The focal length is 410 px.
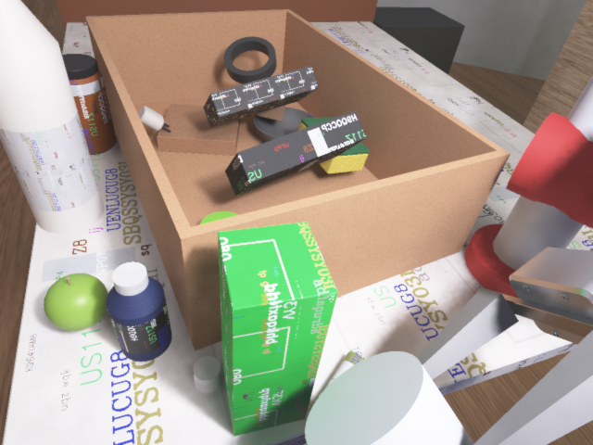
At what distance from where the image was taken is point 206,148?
720mm

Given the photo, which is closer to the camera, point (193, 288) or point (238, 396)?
point (238, 396)

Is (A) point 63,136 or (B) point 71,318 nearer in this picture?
(B) point 71,318

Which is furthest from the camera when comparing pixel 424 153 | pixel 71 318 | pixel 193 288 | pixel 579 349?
pixel 424 153

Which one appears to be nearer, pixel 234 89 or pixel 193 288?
pixel 193 288

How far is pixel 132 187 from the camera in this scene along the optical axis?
64.3 centimetres

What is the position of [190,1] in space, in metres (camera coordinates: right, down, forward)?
(-0.322, -0.670, 1.237)

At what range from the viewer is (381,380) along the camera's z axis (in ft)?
0.854

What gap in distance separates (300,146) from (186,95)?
0.469 metres

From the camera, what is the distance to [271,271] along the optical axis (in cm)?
27.9

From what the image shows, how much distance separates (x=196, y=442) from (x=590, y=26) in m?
1.696

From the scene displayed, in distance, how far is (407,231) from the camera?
19.47 inches

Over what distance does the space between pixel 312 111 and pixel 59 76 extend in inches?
20.36

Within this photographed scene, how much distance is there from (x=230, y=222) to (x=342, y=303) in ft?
0.726

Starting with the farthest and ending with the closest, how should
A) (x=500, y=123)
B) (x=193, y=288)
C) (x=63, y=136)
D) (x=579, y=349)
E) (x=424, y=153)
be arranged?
(x=500, y=123) → (x=424, y=153) → (x=63, y=136) → (x=193, y=288) → (x=579, y=349)

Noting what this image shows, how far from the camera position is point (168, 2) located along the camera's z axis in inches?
47.97

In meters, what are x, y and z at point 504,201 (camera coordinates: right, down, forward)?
(0.364, -0.036, 0.713)

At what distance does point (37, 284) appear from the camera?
490 mm

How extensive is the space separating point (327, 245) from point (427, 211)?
140mm

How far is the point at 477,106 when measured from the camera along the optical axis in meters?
1.008

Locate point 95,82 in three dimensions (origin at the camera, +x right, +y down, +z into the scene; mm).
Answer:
(-311, -216, 631)

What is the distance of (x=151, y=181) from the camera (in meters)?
0.419

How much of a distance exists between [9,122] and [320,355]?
0.413 meters
